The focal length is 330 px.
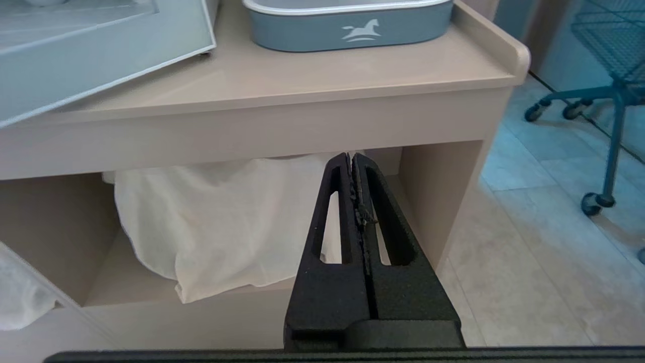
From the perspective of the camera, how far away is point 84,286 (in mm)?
736

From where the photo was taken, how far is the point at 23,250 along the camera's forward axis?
596mm

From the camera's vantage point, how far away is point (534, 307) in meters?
1.083

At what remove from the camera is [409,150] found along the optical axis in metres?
0.849

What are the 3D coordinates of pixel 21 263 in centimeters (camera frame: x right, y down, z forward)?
(-56.0, 15.4, 60.0)

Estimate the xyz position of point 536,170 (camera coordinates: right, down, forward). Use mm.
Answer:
(1011, -52, 1527)

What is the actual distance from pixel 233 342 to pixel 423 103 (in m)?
0.830

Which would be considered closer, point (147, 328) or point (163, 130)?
point (163, 130)

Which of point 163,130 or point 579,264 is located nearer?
point 163,130

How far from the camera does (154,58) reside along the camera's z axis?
1.426 ft

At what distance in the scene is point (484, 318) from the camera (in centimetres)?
106.0

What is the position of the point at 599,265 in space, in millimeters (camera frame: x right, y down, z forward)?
(1026, 315, 1188)

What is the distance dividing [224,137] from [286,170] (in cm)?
18.2

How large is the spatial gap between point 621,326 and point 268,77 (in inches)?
53.11

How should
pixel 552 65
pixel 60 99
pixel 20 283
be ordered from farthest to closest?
pixel 552 65 > pixel 20 283 > pixel 60 99

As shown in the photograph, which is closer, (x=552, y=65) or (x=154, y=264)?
(x=154, y=264)

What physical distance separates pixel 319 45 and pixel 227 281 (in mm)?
537

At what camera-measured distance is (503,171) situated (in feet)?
5.009

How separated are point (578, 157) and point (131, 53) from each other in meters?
1.903

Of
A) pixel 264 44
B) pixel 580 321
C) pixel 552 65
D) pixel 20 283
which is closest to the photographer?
pixel 264 44

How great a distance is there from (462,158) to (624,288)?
1.086 meters

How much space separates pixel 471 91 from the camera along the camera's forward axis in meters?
0.423

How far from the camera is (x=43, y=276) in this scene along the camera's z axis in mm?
634
